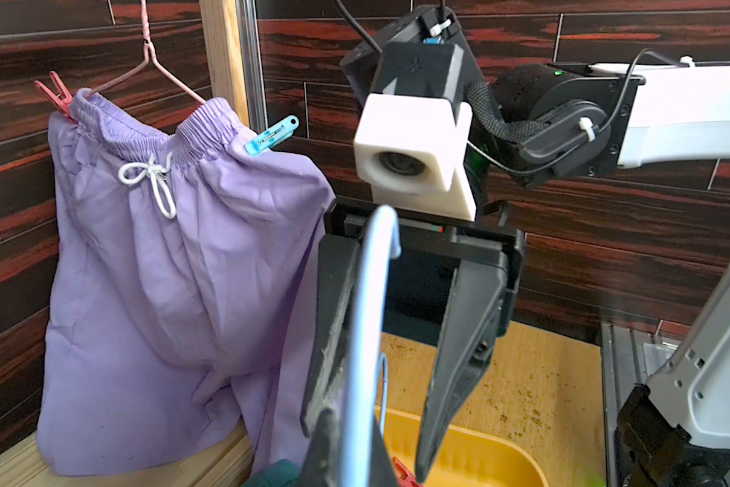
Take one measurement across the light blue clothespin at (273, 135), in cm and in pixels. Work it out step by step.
True size ≈ 5.7 cm
Opposite edges: (247, 151), (298, 121)
Size in pixels = √((298 − 247)² + (151 − 121)²) = 59 px
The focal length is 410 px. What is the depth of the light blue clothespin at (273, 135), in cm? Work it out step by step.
Depth = focal length × true size / size in pixels = 410 × 5.7 / 59 = 39.6 cm
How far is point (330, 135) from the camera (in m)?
0.821
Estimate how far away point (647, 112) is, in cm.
24.4
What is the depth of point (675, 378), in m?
0.401
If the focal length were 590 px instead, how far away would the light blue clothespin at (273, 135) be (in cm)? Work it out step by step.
Depth = focal length × true size / size in pixels = 590 × 5.7 / 59 = 57.0 cm
